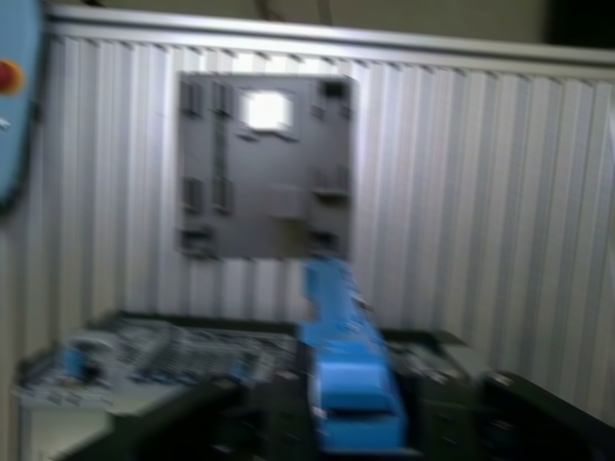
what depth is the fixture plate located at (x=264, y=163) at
0.447 meters.
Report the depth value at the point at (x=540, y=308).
0.479 meters.
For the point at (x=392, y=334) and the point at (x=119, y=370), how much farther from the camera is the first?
0.123 meters.
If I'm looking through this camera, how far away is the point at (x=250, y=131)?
0.435 meters.
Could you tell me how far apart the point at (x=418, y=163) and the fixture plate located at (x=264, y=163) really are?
0.188 meters.
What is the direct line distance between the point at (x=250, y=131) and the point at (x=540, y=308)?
0.426 meters.
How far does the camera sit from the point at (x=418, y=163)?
0.463 meters.
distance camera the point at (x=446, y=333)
0.459 meters.
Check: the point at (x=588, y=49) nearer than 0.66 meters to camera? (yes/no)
Yes.
